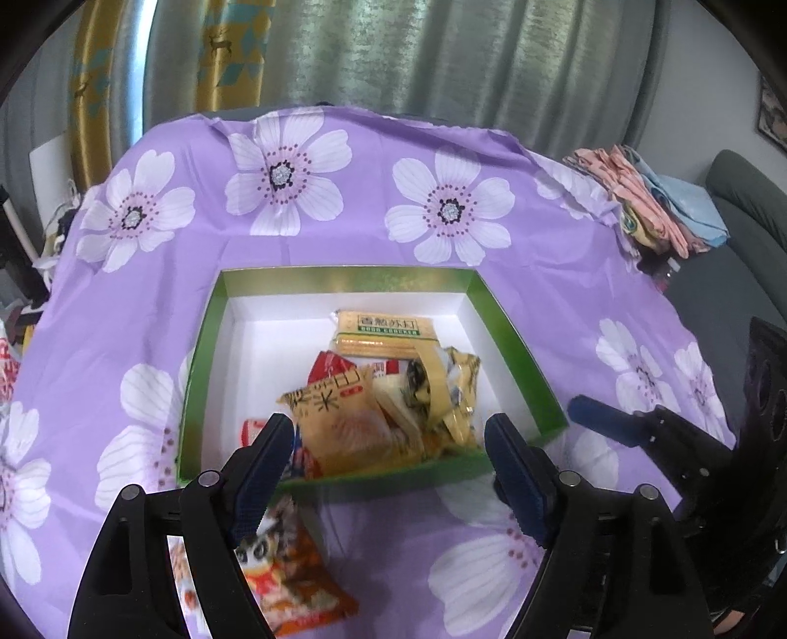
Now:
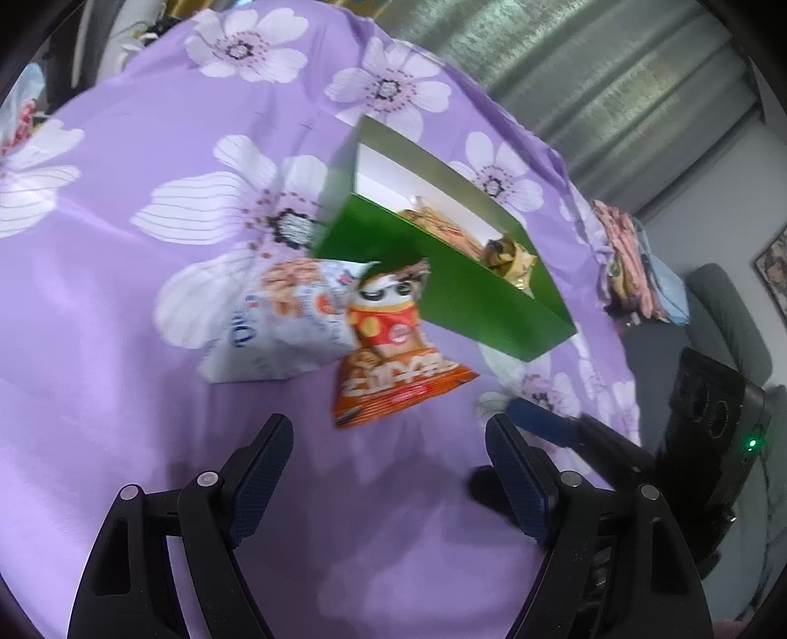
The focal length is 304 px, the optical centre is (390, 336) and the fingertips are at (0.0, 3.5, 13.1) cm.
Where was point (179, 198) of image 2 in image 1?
[114, 466]
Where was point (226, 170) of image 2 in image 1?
[131, 423]
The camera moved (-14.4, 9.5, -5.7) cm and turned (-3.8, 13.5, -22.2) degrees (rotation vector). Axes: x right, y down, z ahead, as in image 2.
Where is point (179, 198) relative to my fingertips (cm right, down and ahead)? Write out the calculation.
Match in image 1: (114, 466)
Lens distortion: too large to triangulate
Estimated depth: about 15.5 cm
Right of the camera: about -14.5 cm
Down from the camera: about -9.4 cm
From the fingertips = (right, down, depth) - fingertips = (-14.5, -9.4, 15.5) - (0.0, 3.5, 13.1) = (-14.5, -12.9, 2.4) cm
Between the fingers? no
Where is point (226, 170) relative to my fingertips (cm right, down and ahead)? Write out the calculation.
Match in image 1: (131, 423)
Lens distortion: too large to triangulate
Estimated depth: about 18.6 cm
Right of the camera: about -12.9 cm
Down from the camera: about -13.0 cm
From the fingertips = (right, down, depth) - fingertips = (-12.9, -13.0, 18.6) - (0.0, 3.5, 13.1) = (-12.9, -16.5, 5.5) cm
Between the fingers? no
